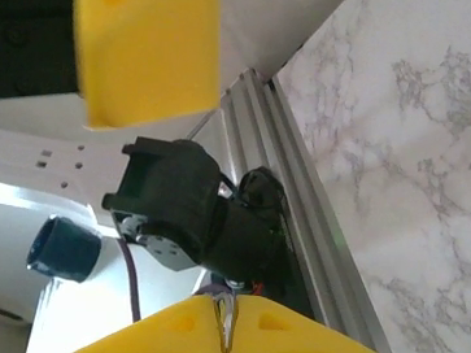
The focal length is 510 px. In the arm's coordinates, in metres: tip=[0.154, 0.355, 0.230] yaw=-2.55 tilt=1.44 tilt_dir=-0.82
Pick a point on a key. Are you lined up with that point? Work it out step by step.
Key: pixel (223, 312)
Going straight down, the gripper lands at: (223, 326)
Error right in the picture ≈ 0.007 m
Error up in the picture ≈ -0.004 m
Picture right, in the arm's axes = (cos(yaw), sin(yaw)) = (cos(-2.55), sin(-2.55)) = (-0.830, -0.558)
Picture up, in the arm's axes = (-sin(yaw), cos(yaw)) = (0.558, -0.830)
Move = error right × picture right + error up × picture up = 0.007 × (-0.830, -0.558) + (-0.004) × (0.558, -0.830) = (-0.008, -0.001) m
New position = tip + move = (0.154, 0.355) + (-0.008, -0.001) = (0.146, 0.354) m
Distance to move = √((-0.008)² + (-0.001)²) = 0.008 m
Lined up (within 0.02 m)? 0.008 < 0.02, so yes
